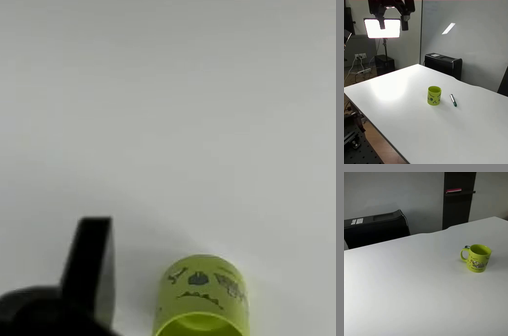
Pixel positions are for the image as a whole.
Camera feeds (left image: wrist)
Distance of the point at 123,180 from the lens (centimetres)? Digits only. 64.8
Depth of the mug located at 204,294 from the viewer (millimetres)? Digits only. 607
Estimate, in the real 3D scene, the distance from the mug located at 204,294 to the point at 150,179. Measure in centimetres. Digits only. 11.4
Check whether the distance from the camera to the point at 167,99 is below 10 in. Nope.
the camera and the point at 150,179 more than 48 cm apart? Yep.
